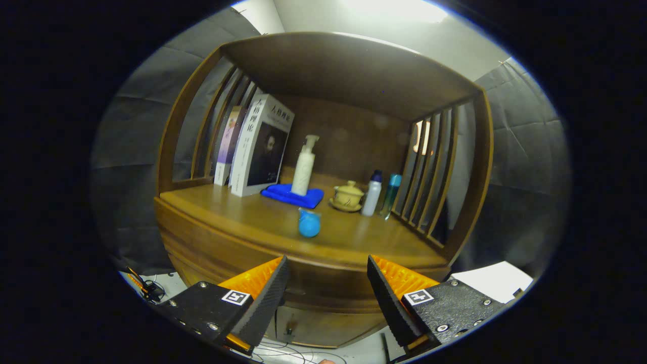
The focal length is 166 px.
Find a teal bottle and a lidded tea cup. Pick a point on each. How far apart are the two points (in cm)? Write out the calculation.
Teal bottle: pixel (391, 194), depth ≈ 43.4 cm
Lidded tea cup: pixel (347, 197), depth ≈ 40.5 cm
Offset in the image plane ≈ 12.9 cm
Depth offset = 43.4 - 40.5 = 2.9 cm
Total distance = √(offset in the image plane² + depth offset²) = √(12.9² + 2.9²) = 13.2 cm
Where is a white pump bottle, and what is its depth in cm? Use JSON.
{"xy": [303, 166], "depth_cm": 41.5}
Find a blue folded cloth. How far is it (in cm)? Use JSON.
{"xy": [292, 195], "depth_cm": 38.4}
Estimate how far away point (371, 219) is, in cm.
39.0
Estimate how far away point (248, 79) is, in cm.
31.7
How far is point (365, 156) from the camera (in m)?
0.518
